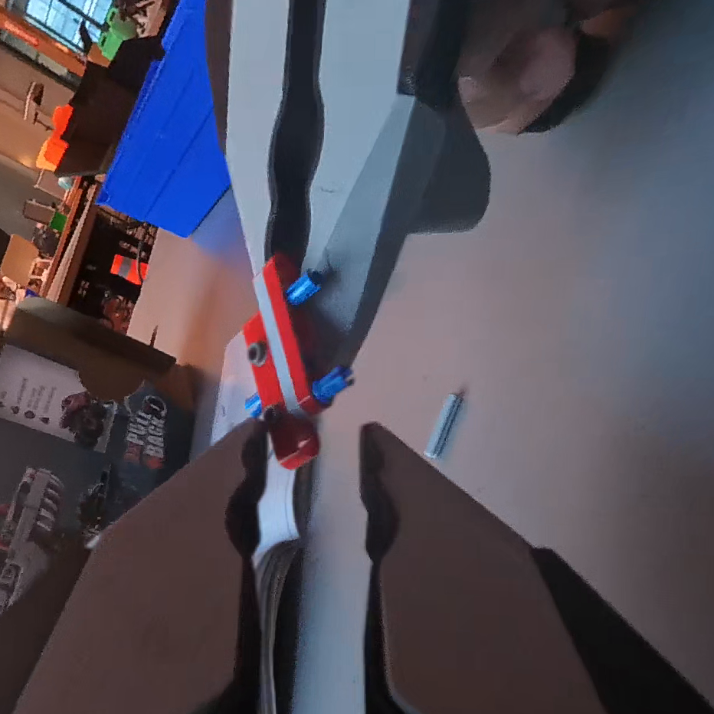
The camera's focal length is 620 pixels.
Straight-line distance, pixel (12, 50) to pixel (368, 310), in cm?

Estimated: 564.9 cm.

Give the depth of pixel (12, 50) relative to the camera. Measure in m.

About 4.787 m.

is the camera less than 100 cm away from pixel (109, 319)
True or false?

False.

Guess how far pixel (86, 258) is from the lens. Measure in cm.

I'd say 229.3 cm.

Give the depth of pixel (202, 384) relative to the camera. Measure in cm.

Looks like 48.3 cm.

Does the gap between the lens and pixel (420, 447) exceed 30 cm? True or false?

False.

